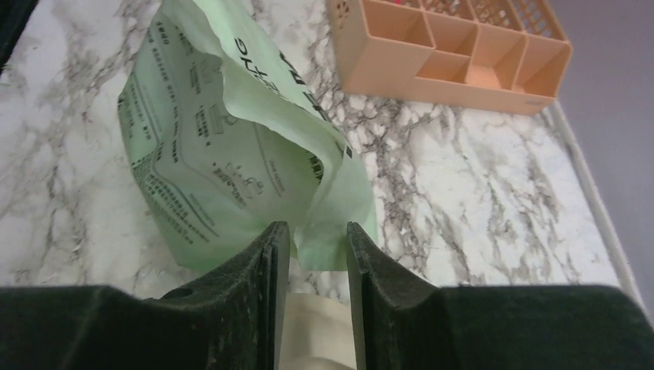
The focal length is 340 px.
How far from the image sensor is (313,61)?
17.06 inches

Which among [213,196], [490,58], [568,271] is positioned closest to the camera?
[213,196]

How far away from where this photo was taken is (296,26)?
1.482 feet

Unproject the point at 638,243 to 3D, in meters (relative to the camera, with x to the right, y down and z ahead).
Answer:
(0.418, 0.077, 0.446)

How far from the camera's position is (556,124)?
1.772 feet

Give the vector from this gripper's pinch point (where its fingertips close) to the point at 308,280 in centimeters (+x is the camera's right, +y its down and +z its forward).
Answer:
(-1.4, 6.9, 16.2)

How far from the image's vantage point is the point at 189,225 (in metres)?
0.22

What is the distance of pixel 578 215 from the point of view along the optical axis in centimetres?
45.7

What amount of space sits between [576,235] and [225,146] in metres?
0.47

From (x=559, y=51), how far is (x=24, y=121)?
2.133 ft

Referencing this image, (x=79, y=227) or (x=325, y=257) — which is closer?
(x=325, y=257)

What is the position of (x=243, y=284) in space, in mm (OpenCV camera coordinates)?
(-20, 23, 79)

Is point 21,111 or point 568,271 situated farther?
point 568,271

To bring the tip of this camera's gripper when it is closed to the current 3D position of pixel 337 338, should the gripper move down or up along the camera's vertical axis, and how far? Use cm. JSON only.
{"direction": "down", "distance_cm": 7.1}

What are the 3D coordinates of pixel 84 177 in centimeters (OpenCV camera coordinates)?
(-21.6, -0.8, 29.2)

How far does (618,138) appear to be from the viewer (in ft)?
1.57

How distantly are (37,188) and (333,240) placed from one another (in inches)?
10.86

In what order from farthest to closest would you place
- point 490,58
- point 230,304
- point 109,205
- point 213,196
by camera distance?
point 490,58, point 109,205, point 213,196, point 230,304

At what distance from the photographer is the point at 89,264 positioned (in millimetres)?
265

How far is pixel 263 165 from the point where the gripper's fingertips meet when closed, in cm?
5.2

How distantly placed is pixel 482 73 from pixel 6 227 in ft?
1.86

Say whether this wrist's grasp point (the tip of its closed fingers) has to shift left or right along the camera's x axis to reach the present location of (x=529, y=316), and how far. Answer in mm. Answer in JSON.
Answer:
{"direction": "right", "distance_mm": 24}

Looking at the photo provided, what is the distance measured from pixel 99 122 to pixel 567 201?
577 mm

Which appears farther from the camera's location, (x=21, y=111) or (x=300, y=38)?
(x=300, y=38)

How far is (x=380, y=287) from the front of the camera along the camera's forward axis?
0.249 ft

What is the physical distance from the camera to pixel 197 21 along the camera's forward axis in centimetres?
12.8

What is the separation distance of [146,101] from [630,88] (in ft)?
2.01
